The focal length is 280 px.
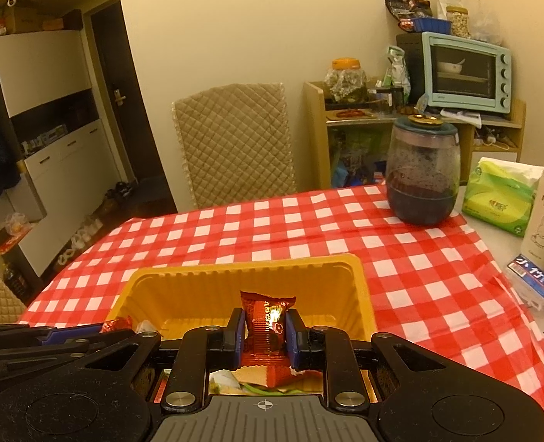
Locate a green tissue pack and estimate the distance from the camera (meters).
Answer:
(497, 196), 0.385 meters

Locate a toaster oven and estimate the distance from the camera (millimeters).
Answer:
[466, 72], 841 millimeters

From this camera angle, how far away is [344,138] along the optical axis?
1257 mm

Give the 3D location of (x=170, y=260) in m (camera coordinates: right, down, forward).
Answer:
(-0.164, 0.062, 0.446)

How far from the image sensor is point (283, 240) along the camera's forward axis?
0.45 metres

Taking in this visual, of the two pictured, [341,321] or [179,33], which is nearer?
[341,321]

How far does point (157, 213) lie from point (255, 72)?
5.269ft

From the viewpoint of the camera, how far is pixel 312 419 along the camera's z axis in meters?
0.05

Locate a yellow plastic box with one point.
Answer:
[242,267]

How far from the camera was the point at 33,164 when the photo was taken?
5.354 feet

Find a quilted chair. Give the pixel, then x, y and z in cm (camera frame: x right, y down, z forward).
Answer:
[235,141], at (-14.0, -30.6, 107.9)

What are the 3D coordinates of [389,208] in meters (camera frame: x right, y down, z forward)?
(0.210, -0.025, 0.488)

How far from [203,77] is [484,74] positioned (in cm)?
120.7

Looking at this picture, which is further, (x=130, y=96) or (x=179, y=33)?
(x=130, y=96)

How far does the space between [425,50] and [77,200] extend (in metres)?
2.70

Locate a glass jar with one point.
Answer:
[422, 176]

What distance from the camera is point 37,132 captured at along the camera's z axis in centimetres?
182.6

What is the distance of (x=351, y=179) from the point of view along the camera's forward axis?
108.3cm

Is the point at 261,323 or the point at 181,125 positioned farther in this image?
the point at 181,125

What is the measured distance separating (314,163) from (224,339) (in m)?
1.19

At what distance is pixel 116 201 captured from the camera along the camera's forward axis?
8.537ft

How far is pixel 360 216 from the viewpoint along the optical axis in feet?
1.56
